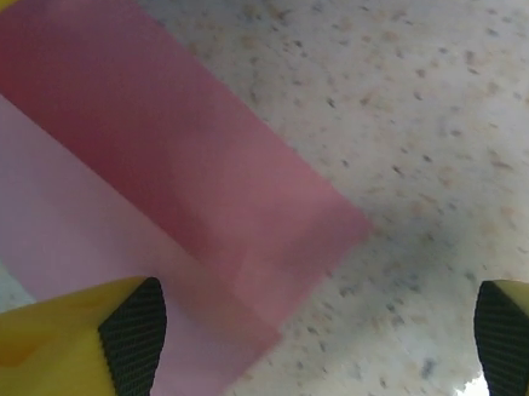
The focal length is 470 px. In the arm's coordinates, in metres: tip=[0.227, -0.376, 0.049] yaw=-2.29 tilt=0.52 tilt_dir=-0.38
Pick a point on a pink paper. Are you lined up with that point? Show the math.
Pink paper: at (76, 56)
Spot straight below the gripper: (344, 256)
Error right in the picture ≈ -0.085 m
Error up in the picture ≈ 0.059 m
Picture right, in the arm's axes = (cos(yaw), sin(yaw)) = (cos(-2.29), sin(-2.29)) = (-0.659, -0.752)
Picture up, in the arm's axes = (-sin(yaw), cos(yaw)) = (0.752, -0.659)
Move = error right · picture right + error up · picture up = -0.085 · (-0.659, -0.752) + 0.059 · (0.752, -0.659) = (0.100, 0.025) m
Target = tip + move = (0.227, -0.376) + (0.100, 0.025) = (0.327, -0.351) m
Length of the move = √(0.100² + 0.025²) = 0.103 m
Lined up (within 0.02 m)? 0.103 ≥ 0.02, so no
